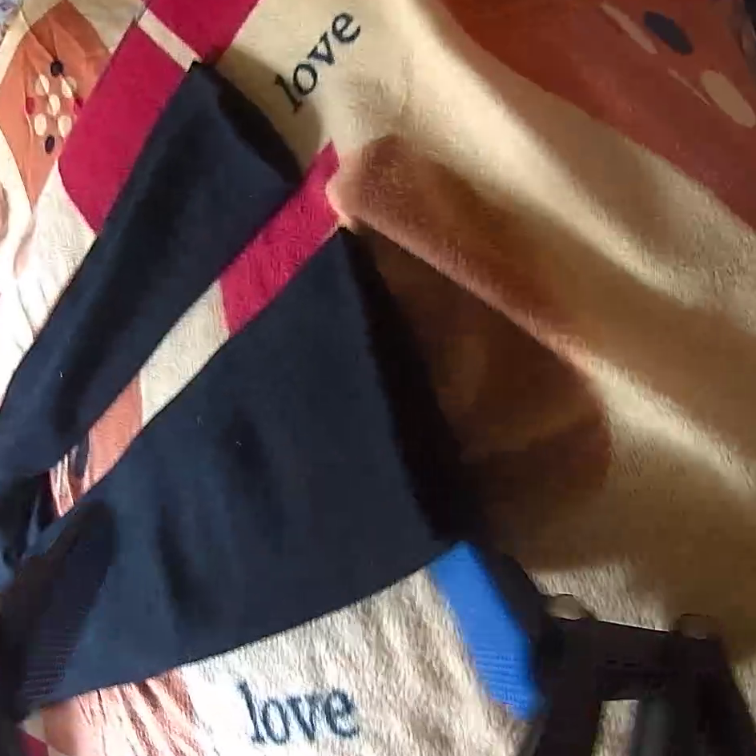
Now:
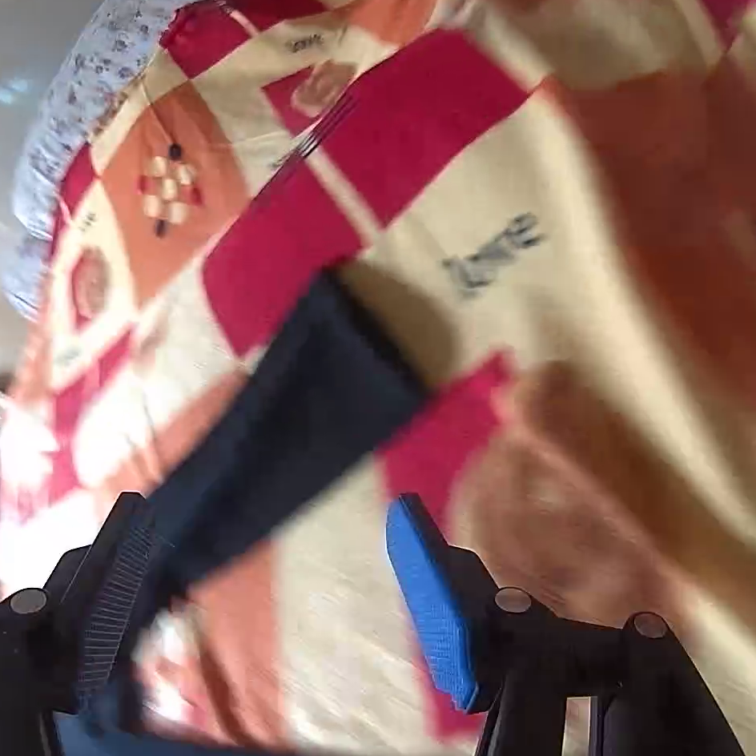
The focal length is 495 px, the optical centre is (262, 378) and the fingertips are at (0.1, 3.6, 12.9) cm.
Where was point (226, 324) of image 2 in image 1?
[82, 201]
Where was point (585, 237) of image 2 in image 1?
[404, 16]
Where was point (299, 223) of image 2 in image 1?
[137, 83]
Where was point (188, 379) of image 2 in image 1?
[56, 265]
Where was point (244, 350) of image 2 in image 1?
[100, 221]
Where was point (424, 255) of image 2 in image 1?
[254, 79]
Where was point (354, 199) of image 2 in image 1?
[185, 45]
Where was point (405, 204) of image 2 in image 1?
[231, 36]
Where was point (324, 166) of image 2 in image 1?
[156, 23]
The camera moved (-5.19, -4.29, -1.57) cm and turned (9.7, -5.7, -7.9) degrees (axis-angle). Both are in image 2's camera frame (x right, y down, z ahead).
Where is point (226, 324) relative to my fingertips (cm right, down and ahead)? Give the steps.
Same point in image 1: (82, 201)
Lens distortion: too large to triangulate
Depth ≈ 35.8 cm
Right of the camera = (x − centre x) × depth ÷ focal length = (226 − 262) × 35.8 ÷ 495 = -2.6 cm
Down from the camera = (y − centre y) × depth ÷ focal length = (324 − 378) × 35.8 ÷ 495 = -3.9 cm
From the fingertips = (right, down, depth) − fingertips = (-2.6, -3.9, 35.8) − (0.1, 3.6, 12.9) = (-2.7, -7.5, 22.9) cm
Between the fingers? no
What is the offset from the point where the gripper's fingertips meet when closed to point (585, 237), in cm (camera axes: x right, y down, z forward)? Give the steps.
Same point in image 1: (404, 16)
Lens distortion: too large to triangulate
Depth ≈ 16.4 cm
Right of the camera ≈ 13.1 cm
Down from the camera ≈ -5.7 cm
From the fingertips = (right, down, depth) − fingertips = (13.1, -5.7, 16.4) − (0.1, 3.6, 12.9) = (13.0, -9.3, 3.5) cm
Between the fingers? no
